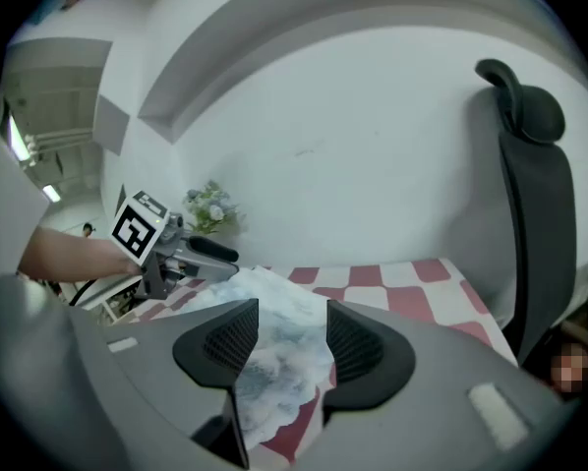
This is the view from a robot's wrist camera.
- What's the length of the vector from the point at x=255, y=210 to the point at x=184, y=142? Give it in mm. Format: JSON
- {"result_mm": 472}
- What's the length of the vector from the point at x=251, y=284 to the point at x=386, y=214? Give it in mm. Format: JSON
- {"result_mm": 326}
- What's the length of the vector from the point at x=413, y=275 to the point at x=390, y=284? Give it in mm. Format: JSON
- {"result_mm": 53}
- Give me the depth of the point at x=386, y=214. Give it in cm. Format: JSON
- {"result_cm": 31.7}
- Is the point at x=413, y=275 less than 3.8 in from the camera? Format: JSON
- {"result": false}
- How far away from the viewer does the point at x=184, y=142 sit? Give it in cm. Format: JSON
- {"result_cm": 47.8}
